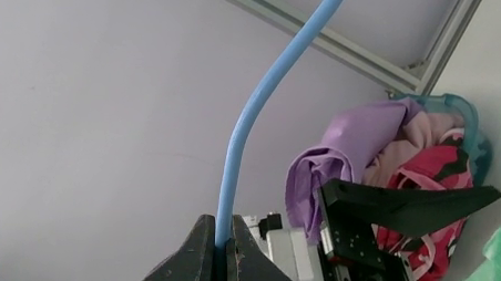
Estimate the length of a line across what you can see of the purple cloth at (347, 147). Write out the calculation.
Real size ~ 22.9 cm
Edges: (289, 221), (386, 100)
Size in the image = sqrt((386 - 289)**2 + (221 - 100)**2) = 155 px
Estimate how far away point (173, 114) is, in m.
0.777
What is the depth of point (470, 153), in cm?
58.4
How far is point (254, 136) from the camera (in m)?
0.819
